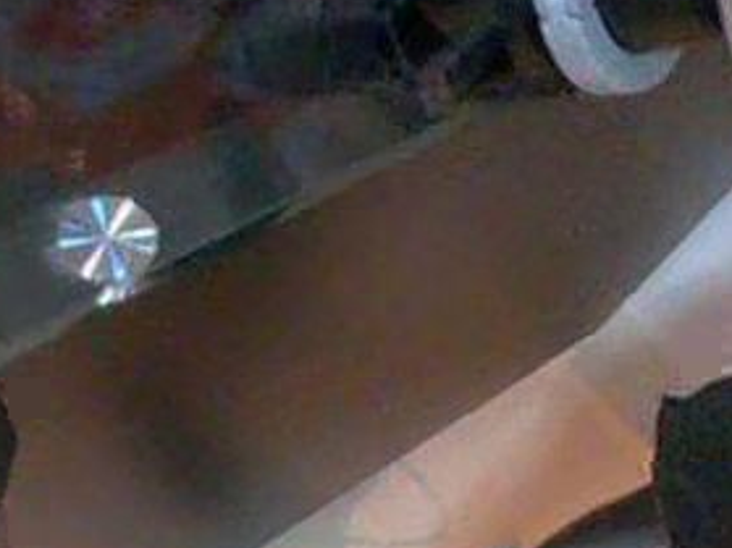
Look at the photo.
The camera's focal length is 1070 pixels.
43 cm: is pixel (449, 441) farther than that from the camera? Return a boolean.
true
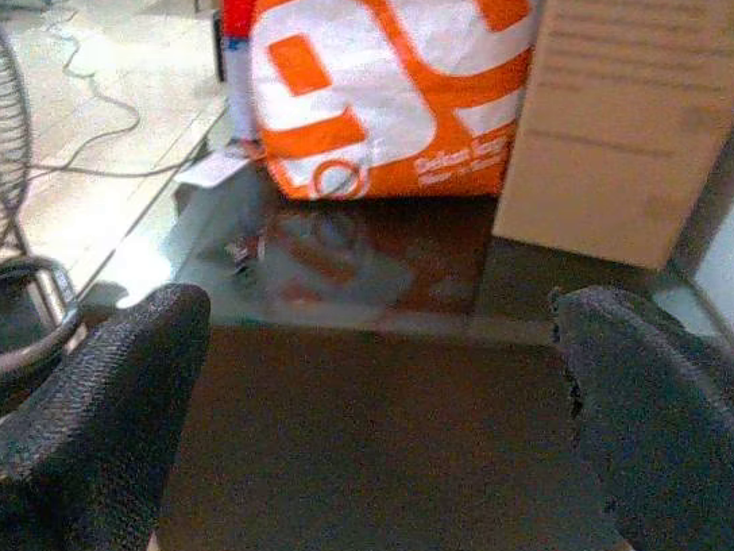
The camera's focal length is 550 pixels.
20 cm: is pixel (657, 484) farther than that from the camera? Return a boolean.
false
